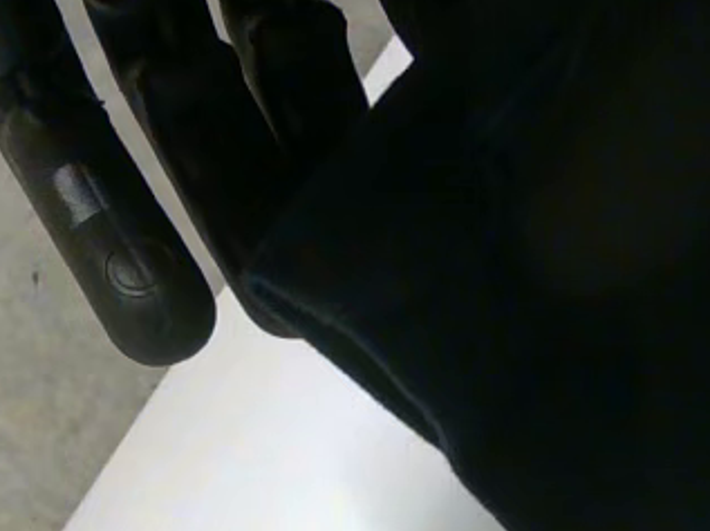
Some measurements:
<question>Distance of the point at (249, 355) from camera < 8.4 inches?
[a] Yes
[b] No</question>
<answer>[b] No</answer>
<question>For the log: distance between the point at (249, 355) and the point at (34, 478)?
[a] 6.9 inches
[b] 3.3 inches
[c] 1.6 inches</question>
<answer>[a] 6.9 inches</answer>
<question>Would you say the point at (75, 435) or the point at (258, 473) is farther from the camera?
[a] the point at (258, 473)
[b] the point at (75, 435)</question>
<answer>[b] the point at (75, 435)</answer>
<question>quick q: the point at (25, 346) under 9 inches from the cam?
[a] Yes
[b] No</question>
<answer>[b] No</answer>
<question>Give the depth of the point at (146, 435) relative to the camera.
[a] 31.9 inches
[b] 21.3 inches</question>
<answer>[b] 21.3 inches</answer>
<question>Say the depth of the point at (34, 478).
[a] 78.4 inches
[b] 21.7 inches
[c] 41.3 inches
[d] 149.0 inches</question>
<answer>[b] 21.7 inches</answer>
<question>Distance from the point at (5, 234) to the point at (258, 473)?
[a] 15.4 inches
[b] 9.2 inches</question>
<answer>[b] 9.2 inches</answer>
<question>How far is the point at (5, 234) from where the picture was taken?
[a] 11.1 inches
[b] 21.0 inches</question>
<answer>[b] 21.0 inches</answer>
